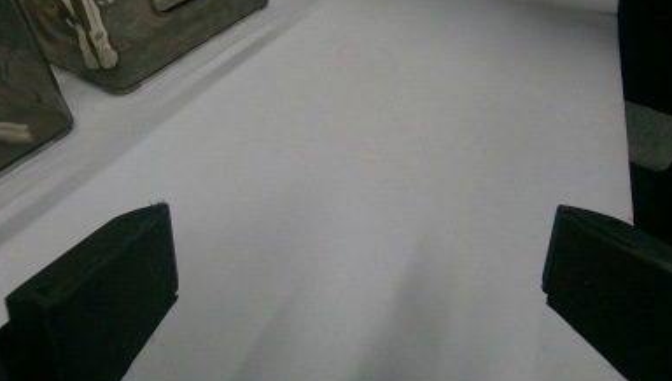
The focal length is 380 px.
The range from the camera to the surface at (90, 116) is 7.4 in.
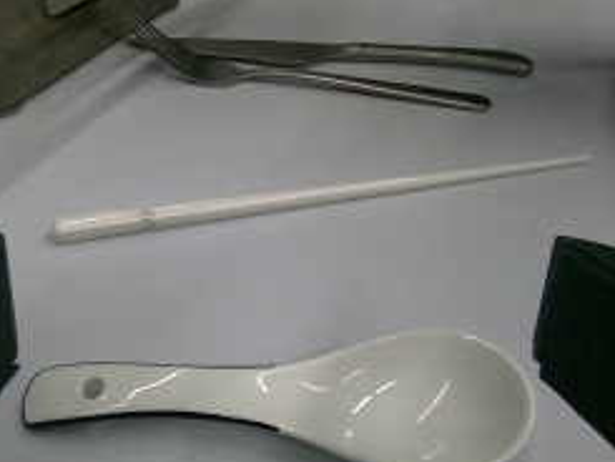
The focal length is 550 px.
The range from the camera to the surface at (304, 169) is 9.2 in.
